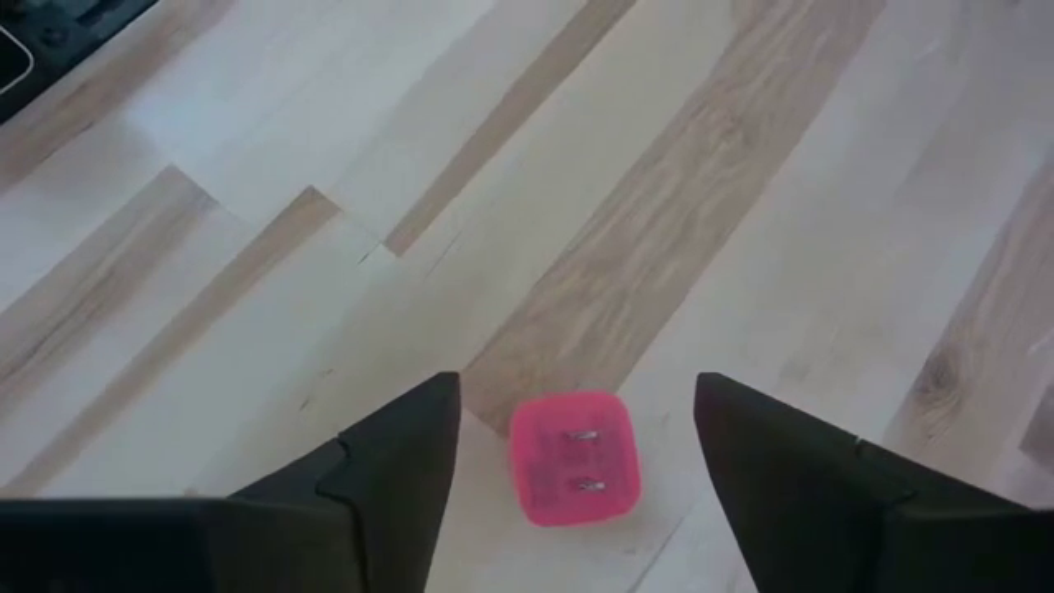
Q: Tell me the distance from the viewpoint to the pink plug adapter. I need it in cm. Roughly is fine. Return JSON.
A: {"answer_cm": 14}
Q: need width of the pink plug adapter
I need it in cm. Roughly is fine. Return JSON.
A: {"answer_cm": 3}
